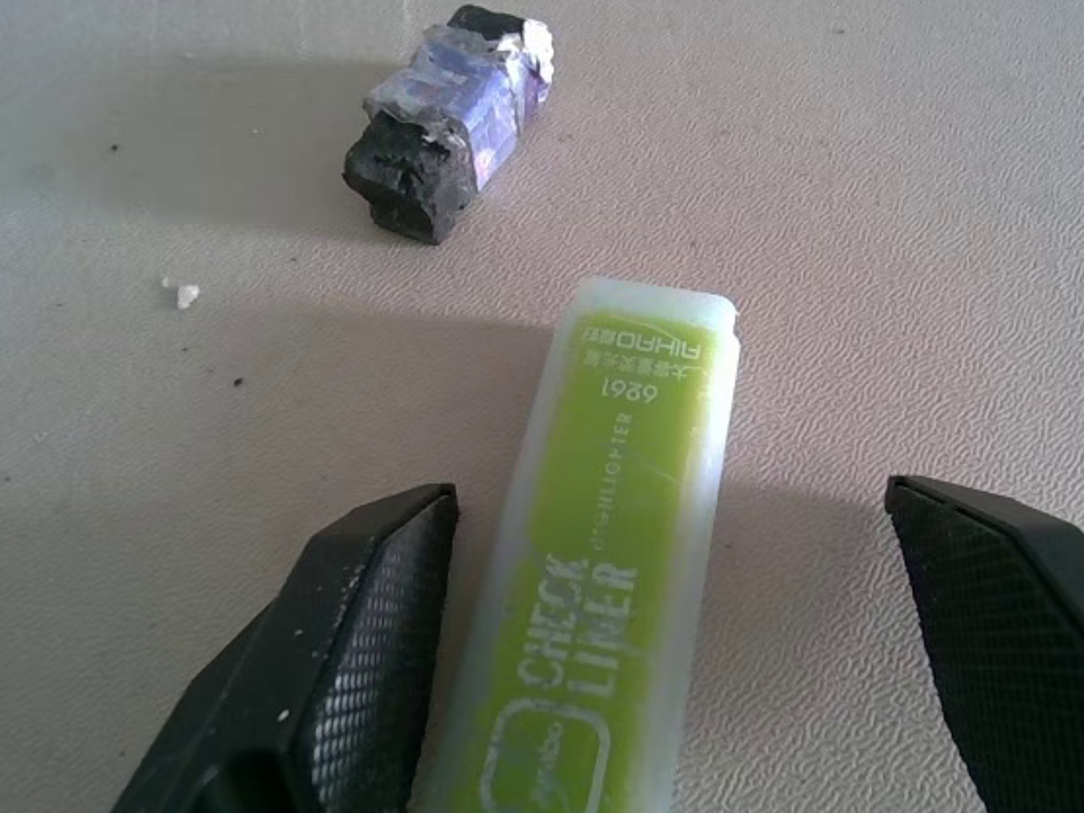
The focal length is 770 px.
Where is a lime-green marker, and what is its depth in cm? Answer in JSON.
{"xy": [603, 619], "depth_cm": 7.8}
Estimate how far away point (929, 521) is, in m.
0.090
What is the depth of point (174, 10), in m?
0.147
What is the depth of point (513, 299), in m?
0.119
